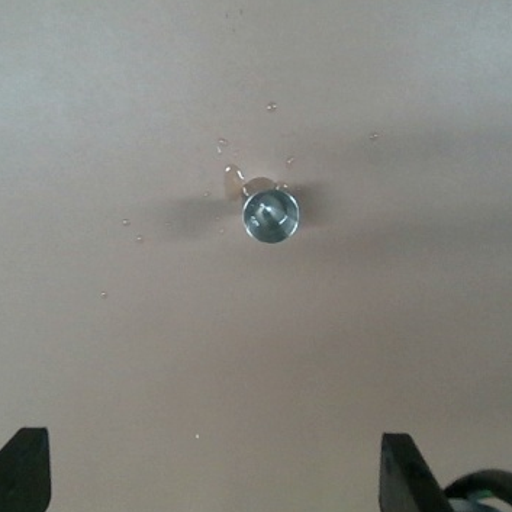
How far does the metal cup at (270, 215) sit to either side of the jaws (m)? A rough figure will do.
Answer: right by 0.03 meters
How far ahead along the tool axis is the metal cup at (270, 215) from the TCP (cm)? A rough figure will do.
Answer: approximately 33 centimeters
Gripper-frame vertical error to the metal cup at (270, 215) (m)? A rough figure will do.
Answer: up by 0.06 meters
